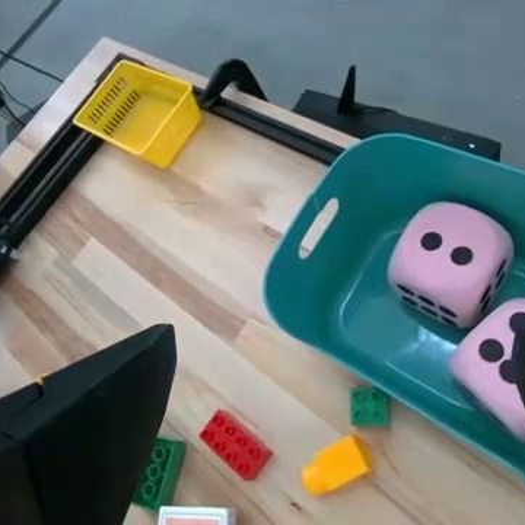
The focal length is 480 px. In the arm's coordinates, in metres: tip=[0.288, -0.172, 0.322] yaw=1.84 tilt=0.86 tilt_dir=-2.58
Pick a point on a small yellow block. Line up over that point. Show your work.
Small yellow block: at (339, 465)
Going straight down, the gripper lands at: (444, 453)
Error right in the picture ≈ -0.083 m
Error up in the picture ≈ -0.009 m
Picture right, in the arm's axes = (cos(yaw), sin(yaw)) = (cos(1.84), sin(1.84)) = (-0.266, 0.964)
Picture up, in the arm's axes = (-sin(yaw), cos(yaw)) = (-0.964, -0.266)
Move = error right × picture right + error up × picture up = -0.083 × (-0.266, 0.964) + (-0.009) × (-0.964, -0.266) = (0.031, -0.078) m
Target = tip + move = (0.288, -0.172) + (0.031, -0.078) = (0.319, -0.250) m
Distance to move = √(0.031² + (-0.078)²) = 0.084 m
Lined up before moving (within 0.02 m)? 0.084 ≥ 0.02, so no
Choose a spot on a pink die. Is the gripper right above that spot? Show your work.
Pink die: at (452, 254)
Going straight down, the gripper lands at: (444, 453)
Error right in the picture ≈ 0.029 m
Error up in the picture ≈ 0.140 m
Picture right, in the arm's axes = (cos(yaw), sin(yaw)) = (cos(1.84), sin(1.84)) = (-0.266, 0.964)
Picture up, in the arm's axes = (-sin(yaw), cos(yaw)) = (-0.964, -0.266)
Move = error right × picture right + error up × picture up = 0.029 × (-0.266, 0.964) + 0.140 × (-0.964, -0.266) = (-0.143, -0.009) m
Target = tip + move = (0.288, -0.172) + (-0.143, -0.009) = (0.145, -0.181) m
Distance to move = √((-0.143)² + (-0.009)²) = 0.143 m
Lined up (within 0.02 m)? 0.143 ≥ 0.02, so no
